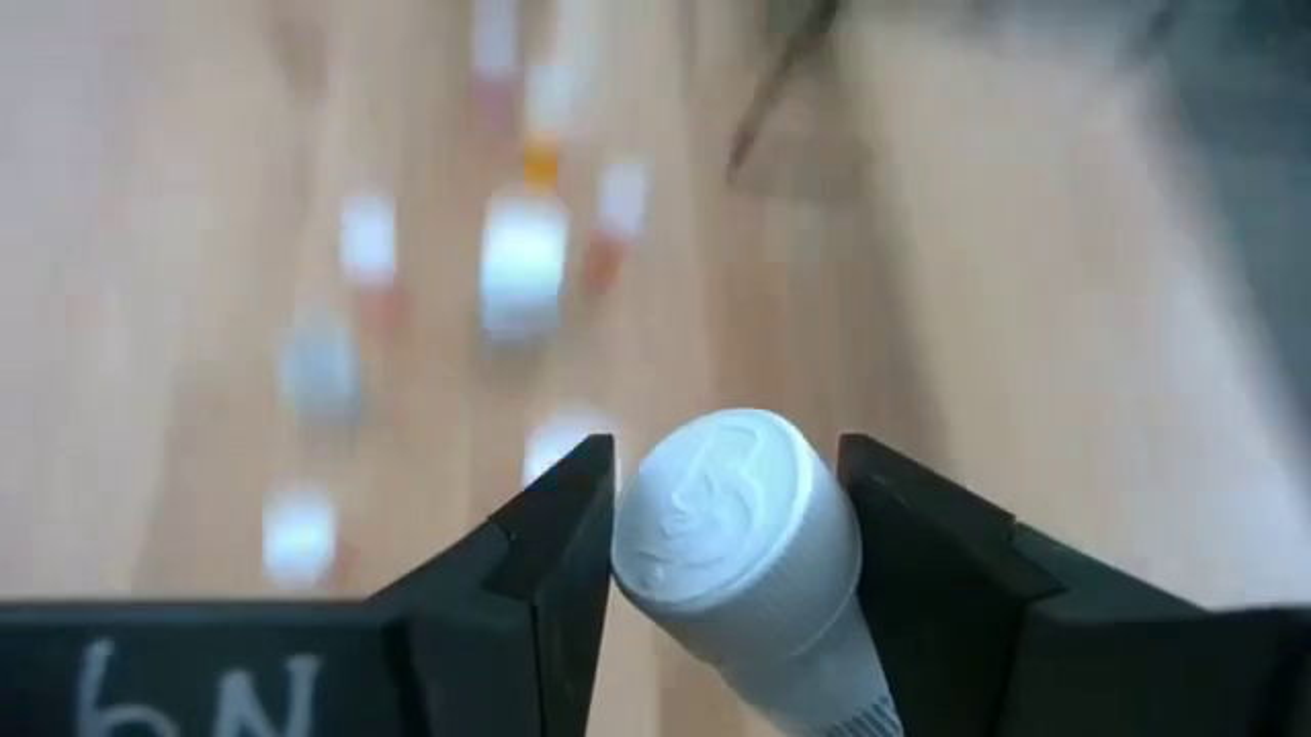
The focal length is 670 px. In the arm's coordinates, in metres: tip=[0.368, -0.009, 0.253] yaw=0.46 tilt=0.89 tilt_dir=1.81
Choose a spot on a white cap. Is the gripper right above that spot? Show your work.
White cap: at (736, 521)
Spot straight below the gripper: (715, 482)
Error right in the image ≈ -0.004 m
Error up in the image ≈ -0.013 m
Image right, in the arm's axes = (cos(yaw), sin(yaw)) = (cos(0.46), sin(0.46)) = (0.896, 0.444)
Image up, in the arm's axes = (-sin(yaw), cos(yaw)) = (-0.444, 0.896)
Move = error right * image right + error up * image up = -0.004 * (0.896, 0.444) + (-0.013) * (-0.444, 0.896) = (0.002, -0.013) m
Target = tip + move = (0.368, -0.009) + (0.002, -0.013) = (0.370, -0.022) m
Length of the move = sqrt(0.002^2 + (-0.013)^2) = 0.013 m
Lined up (within 0.02 m)? 0.013 < 0.02, so yes
